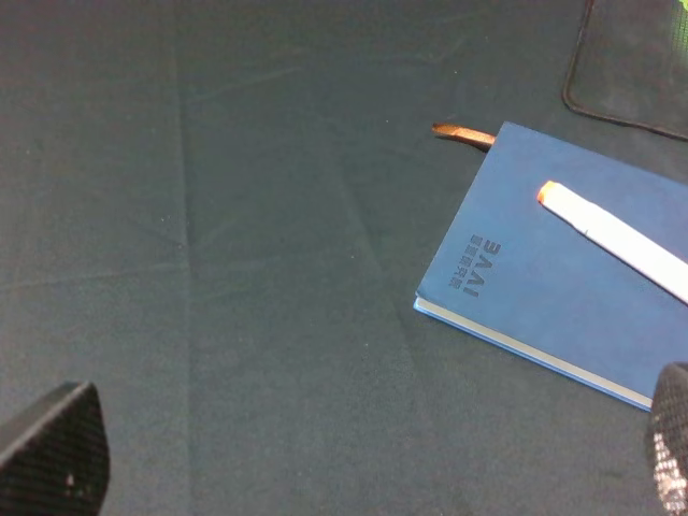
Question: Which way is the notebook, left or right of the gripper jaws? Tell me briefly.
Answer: My answer: right.

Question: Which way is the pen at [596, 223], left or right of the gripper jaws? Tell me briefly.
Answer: My answer: right.

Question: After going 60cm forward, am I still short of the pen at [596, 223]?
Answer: no

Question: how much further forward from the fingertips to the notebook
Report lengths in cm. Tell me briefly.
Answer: About 24cm.

